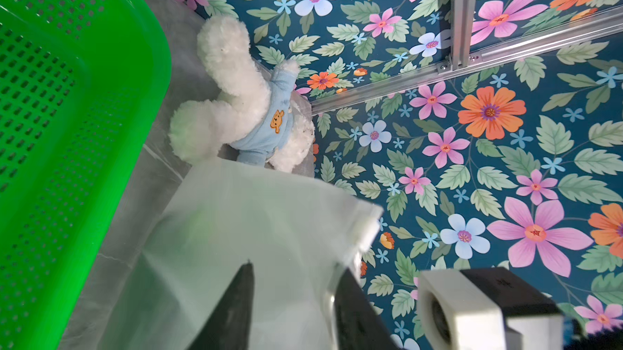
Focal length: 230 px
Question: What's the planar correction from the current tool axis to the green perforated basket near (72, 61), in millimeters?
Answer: You'd move 234 millimeters to the left and 48 millimeters up.

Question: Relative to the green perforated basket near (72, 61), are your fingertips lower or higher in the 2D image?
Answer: The fingertips are lower in the 2D image.

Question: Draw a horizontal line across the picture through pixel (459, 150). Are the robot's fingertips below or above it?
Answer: In the picture, the robot's fingertips are below pixel (459, 150).

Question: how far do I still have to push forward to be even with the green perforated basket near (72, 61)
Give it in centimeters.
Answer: 19.1 centimeters forward.

